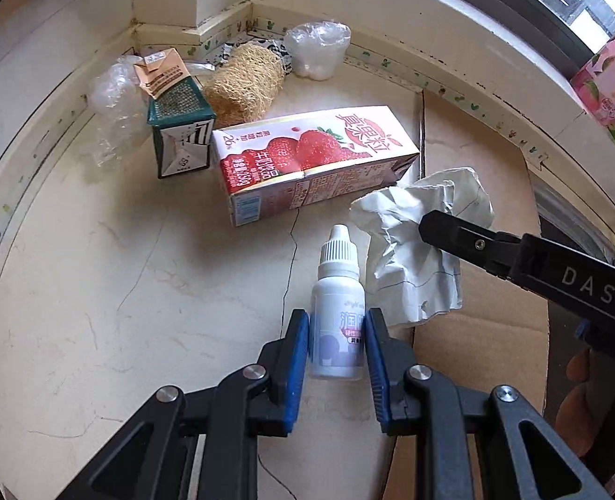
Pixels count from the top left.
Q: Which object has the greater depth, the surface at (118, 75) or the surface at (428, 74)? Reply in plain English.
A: Of the surface at (118, 75) and the surface at (428, 74), the one with the larger depth is the surface at (428, 74).
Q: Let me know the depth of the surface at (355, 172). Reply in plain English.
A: Measured from the camera, the surface at (355, 172) is 17.4 centimetres away.
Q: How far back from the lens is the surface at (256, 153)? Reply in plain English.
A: Seen from the camera, the surface at (256, 153) lies at a depth of 15.7 centimetres.
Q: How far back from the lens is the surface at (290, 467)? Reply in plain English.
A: In camera coordinates, the surface at (290, 467) has a depth of 13.1 centimetres.
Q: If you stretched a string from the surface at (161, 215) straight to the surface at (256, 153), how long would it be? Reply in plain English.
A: Straight-line distance, the surface at (161, 215) to the surface at (256, 153): 7.4 centimetres.
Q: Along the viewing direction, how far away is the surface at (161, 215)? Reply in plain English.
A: From the lens, the surface at (161, 215) is about 17.0 centimetres away.
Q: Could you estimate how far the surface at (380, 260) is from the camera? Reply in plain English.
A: From where the picture was taken, the surface at (380, 260) is about 13.8 centimetres away.
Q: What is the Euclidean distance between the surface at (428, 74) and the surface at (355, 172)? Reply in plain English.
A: The distance from the surface at (428, 74) to the surface at (355, 172) is 20.3 centimetres.
